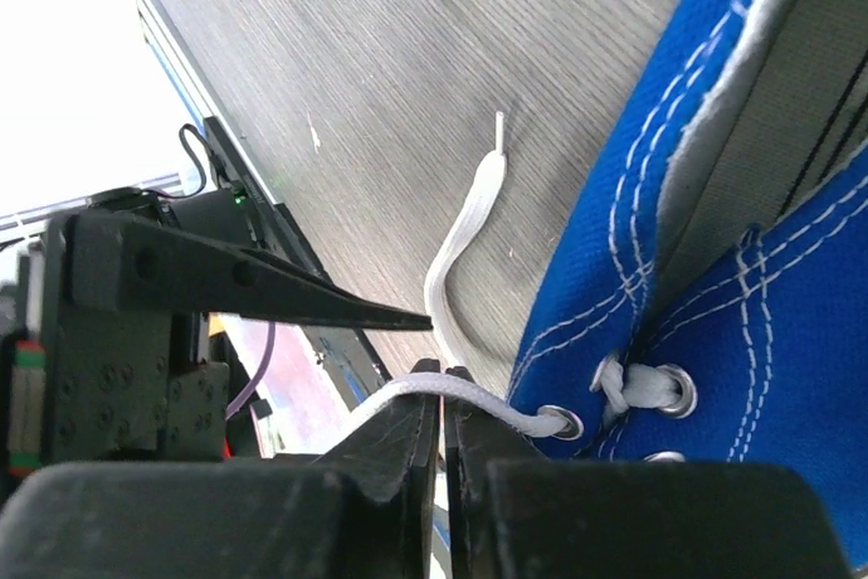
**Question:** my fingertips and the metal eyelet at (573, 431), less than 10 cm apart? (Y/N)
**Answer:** Y

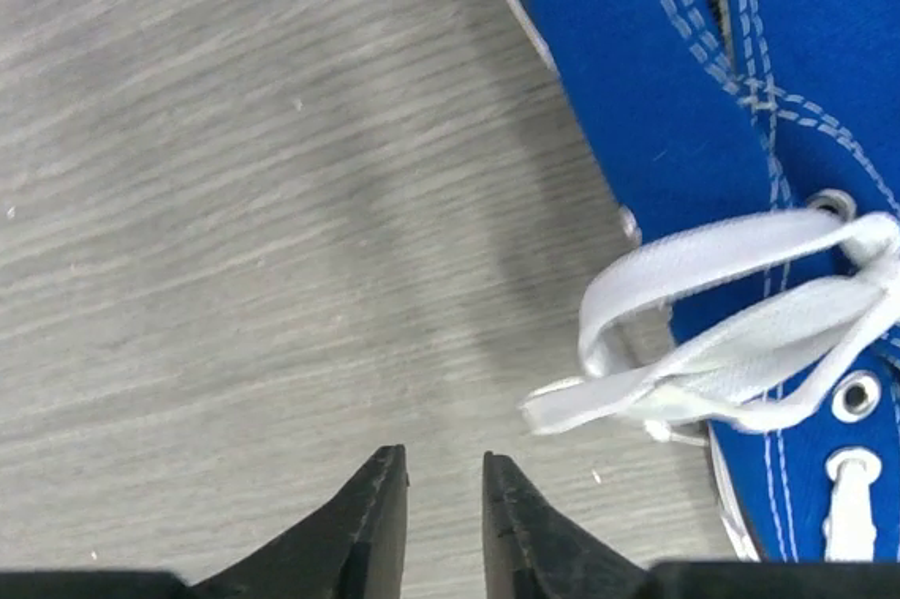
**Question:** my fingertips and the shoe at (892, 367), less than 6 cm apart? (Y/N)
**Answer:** N

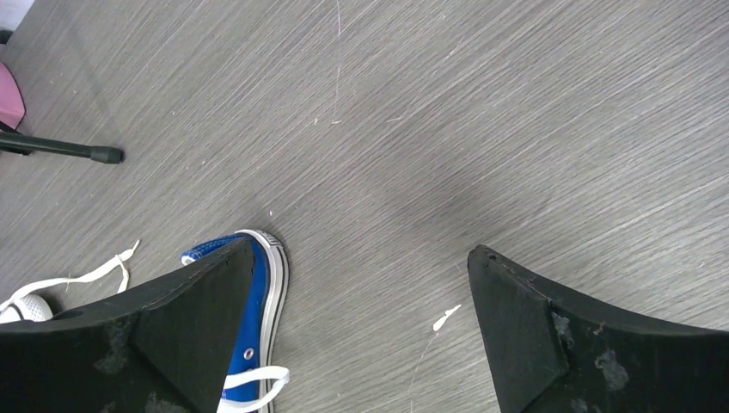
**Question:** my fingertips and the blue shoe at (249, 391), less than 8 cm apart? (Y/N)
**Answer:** N

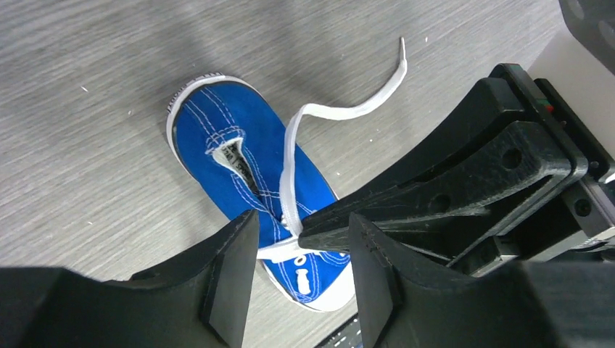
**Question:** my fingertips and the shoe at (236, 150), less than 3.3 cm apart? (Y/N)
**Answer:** N

